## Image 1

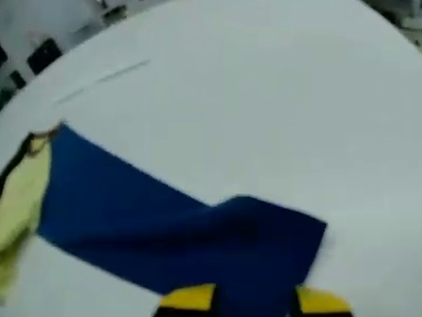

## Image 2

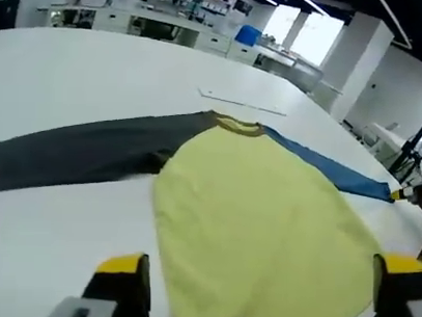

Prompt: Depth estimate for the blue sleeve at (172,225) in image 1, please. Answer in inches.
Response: 6.8

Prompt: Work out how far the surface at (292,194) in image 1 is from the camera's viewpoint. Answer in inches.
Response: 6.4

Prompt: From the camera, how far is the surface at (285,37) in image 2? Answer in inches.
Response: 229.1

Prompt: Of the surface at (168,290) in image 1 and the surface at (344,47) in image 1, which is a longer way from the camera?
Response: surface at (344,47) in image 1

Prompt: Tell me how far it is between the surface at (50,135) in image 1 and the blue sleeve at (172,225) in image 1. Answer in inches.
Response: 14.2

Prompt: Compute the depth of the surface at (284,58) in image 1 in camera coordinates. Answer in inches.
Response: 10.9

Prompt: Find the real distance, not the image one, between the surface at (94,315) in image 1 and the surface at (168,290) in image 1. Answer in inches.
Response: 3.4

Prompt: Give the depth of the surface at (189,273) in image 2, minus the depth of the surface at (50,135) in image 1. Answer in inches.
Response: -7.3

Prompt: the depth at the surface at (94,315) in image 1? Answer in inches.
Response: 6.1

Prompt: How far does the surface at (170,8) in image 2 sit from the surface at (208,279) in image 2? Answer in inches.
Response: 163.7

